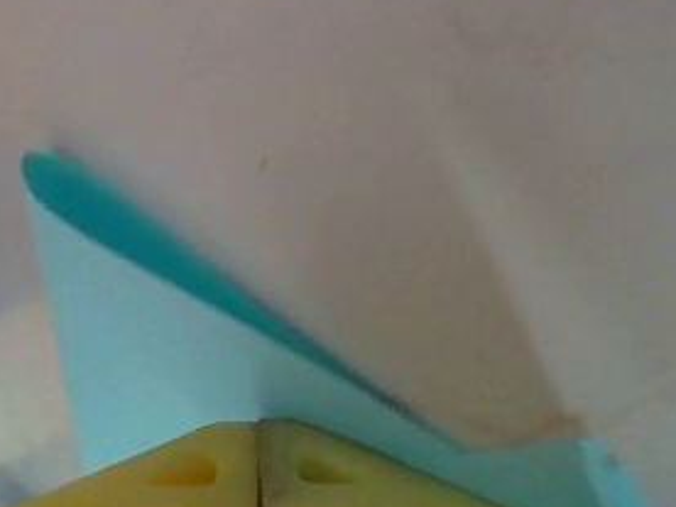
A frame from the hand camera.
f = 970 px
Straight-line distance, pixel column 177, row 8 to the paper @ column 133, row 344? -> 50 mm
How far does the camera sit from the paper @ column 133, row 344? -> 119 mm
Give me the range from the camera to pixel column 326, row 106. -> 73 mm
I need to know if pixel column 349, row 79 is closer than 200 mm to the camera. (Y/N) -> Y
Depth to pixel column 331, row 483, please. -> 81 mm
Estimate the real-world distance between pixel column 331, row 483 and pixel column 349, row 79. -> 33 mm
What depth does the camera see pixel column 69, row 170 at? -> 114 mm
